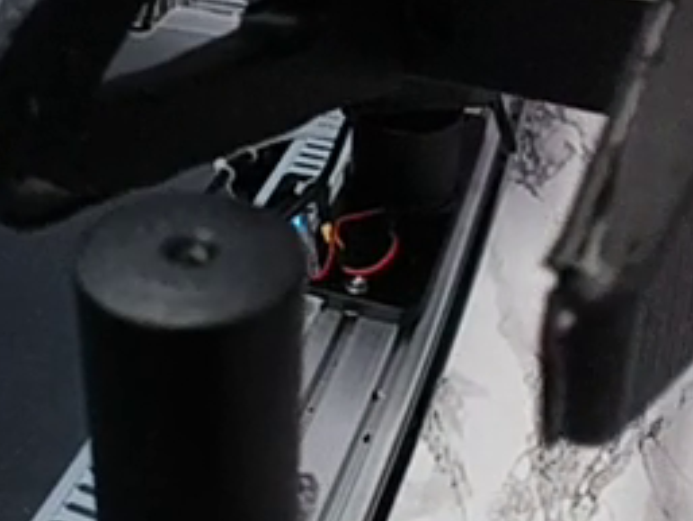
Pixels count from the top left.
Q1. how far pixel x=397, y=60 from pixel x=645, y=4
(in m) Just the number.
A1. 0.041

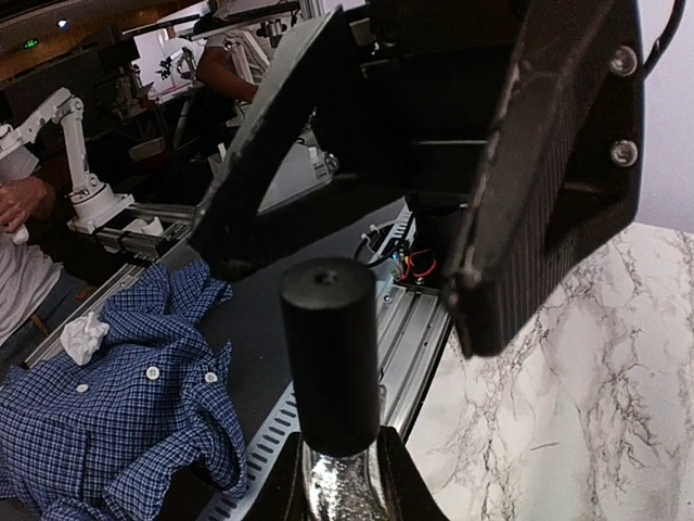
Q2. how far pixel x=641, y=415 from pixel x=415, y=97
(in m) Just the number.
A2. 0.360

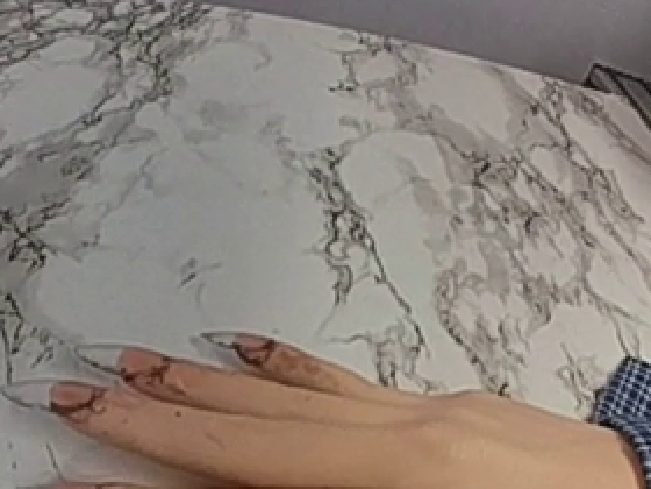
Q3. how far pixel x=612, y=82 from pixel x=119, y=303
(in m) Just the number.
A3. 0.431

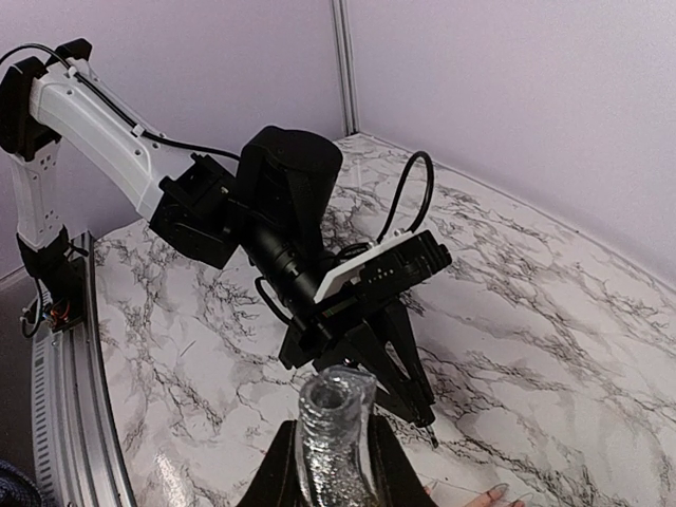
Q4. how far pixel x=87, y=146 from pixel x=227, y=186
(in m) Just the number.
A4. 0.139

